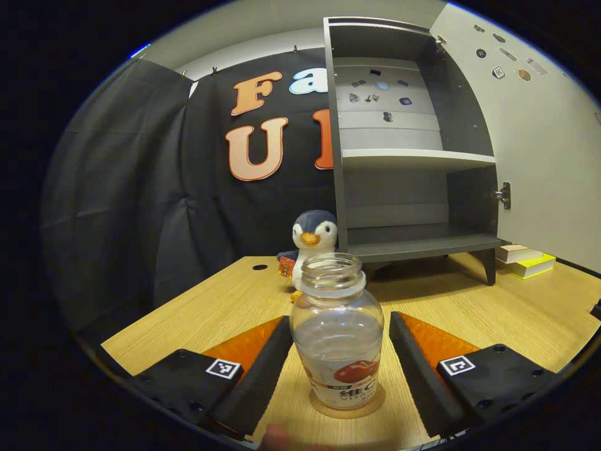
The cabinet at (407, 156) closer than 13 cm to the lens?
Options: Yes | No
No
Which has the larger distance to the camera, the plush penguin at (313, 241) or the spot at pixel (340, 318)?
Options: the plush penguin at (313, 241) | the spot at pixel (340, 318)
the plush penguin at (313, 241)
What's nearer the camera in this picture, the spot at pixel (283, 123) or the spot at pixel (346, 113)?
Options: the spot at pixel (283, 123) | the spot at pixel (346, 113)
the spot at pixel (346, 113)
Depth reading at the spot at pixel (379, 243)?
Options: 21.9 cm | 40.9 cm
40.9 cm
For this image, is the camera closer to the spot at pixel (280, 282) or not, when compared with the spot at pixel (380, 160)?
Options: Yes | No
No
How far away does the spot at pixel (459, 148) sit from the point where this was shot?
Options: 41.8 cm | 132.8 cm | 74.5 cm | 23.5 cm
41.8 cm
